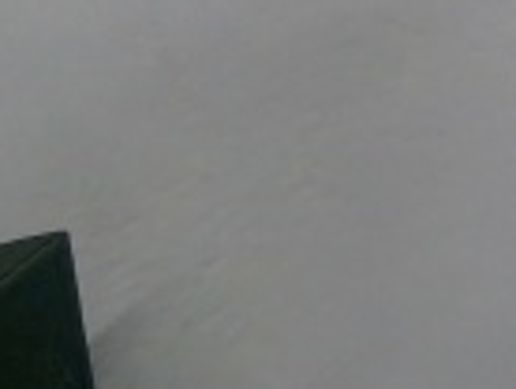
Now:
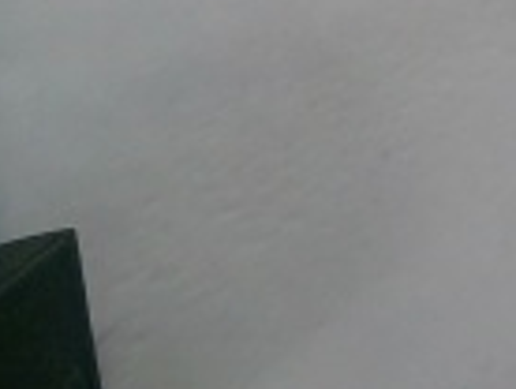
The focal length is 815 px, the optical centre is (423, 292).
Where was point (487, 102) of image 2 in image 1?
[304, 256]
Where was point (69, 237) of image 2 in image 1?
on the gripper
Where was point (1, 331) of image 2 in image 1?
on the gripper
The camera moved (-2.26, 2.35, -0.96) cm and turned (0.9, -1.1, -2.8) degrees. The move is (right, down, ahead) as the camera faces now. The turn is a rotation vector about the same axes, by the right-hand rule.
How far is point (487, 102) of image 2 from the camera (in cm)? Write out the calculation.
In image 1: (304, 256)
Lens distortion: small
Without the rotation = (304, 256) rotated by (-0.9, 1.1, 2.8) degrees = (322, 264)
Parallax in x = 322 - 487 = -165 px
Pixels from centre = 322 - 423 = -101 px
Depth = (focal length * move right - pixels from centre * move ahead) / parallax = (815 * (-2.26) - (-101) * (-0.96)) / (-165) = (-1841.9 - 96.96) / (-165) = -1938.86 / (-165) = 11.8 cm
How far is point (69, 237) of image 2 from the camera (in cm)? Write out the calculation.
In image 1: it moves with the camera, so can't triangulate
Depth by eye ~ 8.5 cm
